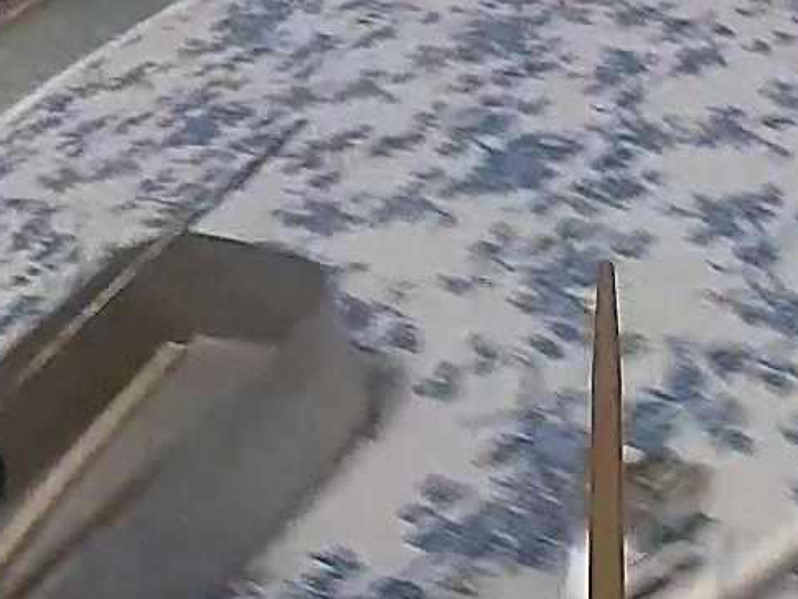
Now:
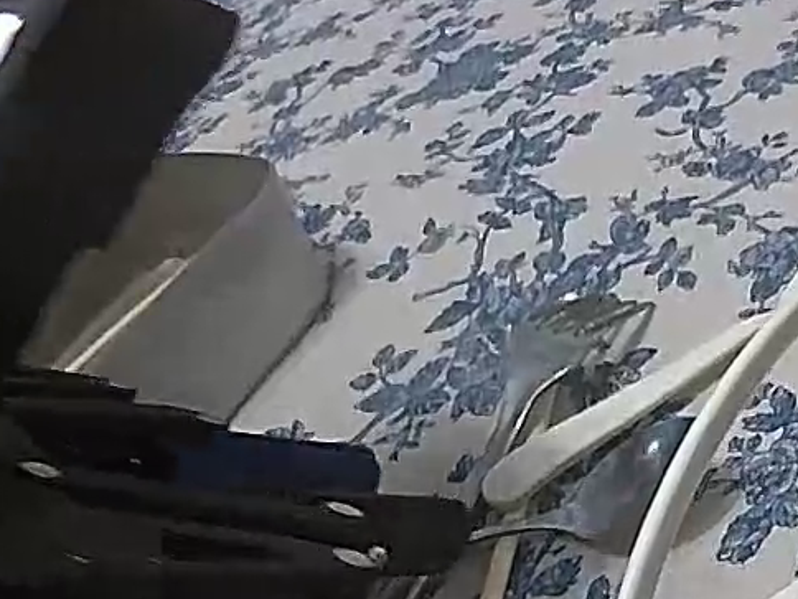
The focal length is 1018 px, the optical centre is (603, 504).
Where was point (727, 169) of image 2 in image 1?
[781, 319]
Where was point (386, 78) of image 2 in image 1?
[428, 157]
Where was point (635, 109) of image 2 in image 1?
[688, 235]
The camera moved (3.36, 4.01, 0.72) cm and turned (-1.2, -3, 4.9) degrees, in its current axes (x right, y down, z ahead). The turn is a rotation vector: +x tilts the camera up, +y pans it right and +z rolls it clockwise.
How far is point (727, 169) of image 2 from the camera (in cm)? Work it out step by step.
In image 1: (781, 319)
Lens distortion: too large to triangulate
Depth ≈ 35.8 cm
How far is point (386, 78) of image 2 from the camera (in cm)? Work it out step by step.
In image 1: (428, 157)
Lens distortion: too large to triangulate
Depth ≈ 47.9 cm
